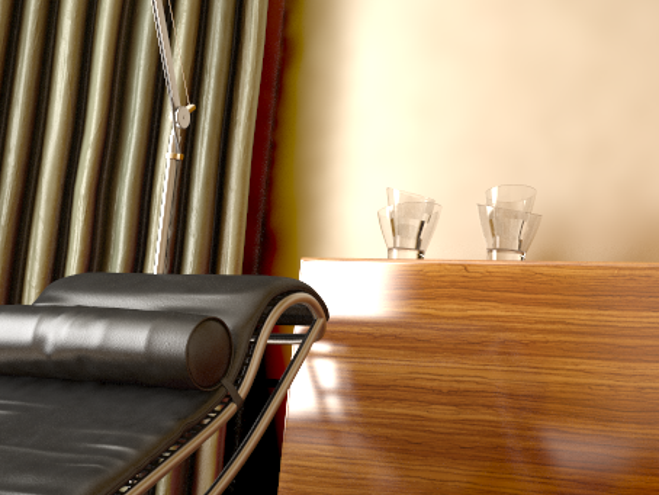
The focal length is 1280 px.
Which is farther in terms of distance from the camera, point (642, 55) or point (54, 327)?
point (642, 55)

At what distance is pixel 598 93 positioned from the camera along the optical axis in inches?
125

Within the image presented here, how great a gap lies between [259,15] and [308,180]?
479 millimetres

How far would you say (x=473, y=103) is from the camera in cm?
338

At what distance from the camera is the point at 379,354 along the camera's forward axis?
291 cm

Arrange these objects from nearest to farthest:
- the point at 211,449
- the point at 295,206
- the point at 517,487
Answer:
the point at 517,487, the point at 211,449, the point at 295,206

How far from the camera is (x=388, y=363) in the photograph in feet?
9.49

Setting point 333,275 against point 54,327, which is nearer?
point 54,327

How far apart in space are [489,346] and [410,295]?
234 mm

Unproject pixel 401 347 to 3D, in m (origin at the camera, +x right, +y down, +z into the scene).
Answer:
(0.16, 0.22, 2.88)

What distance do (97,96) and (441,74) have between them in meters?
0.91

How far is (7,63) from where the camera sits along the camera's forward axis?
11.5ft

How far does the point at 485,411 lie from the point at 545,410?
14 cm

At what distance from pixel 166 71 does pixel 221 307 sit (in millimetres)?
761

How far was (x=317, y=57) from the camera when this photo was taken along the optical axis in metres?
3.68

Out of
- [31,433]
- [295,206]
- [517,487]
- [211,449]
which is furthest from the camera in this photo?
[295,206]

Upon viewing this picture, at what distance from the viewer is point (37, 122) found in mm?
3489

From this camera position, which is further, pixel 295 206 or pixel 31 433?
pixel 295 206

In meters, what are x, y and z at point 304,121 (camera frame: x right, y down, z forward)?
(-0.07, -0.36, 3.67)

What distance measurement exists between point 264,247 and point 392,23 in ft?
2.39

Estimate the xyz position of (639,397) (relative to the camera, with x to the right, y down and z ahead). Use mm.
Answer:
(625, 303, 2557)

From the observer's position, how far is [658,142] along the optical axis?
3074 millimetres

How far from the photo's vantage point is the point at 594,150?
3166mm
